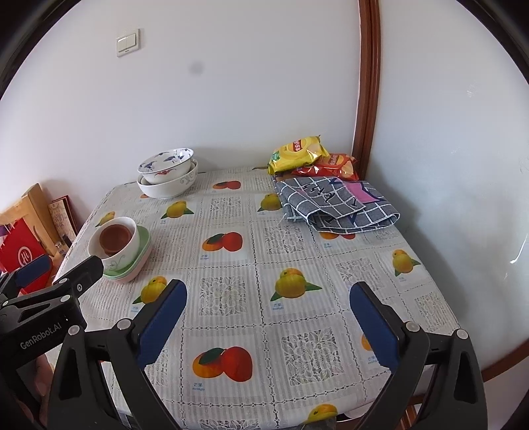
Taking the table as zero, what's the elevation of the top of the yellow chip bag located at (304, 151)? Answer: Its top is 11.9 centimetres up.
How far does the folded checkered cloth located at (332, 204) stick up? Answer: It's 6.5 centimetres tall.
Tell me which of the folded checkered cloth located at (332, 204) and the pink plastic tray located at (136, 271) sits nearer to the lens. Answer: The pink plastic tray is in front.
